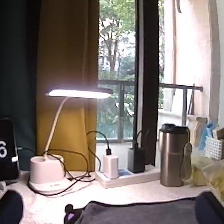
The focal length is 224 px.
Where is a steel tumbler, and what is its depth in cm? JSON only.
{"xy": [174, 156], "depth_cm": 57.2}
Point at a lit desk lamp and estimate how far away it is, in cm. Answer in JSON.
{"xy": [50, 174], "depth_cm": 56.9}
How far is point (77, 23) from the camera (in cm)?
54.4
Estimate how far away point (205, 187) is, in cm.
56.7
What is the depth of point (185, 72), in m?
2.759
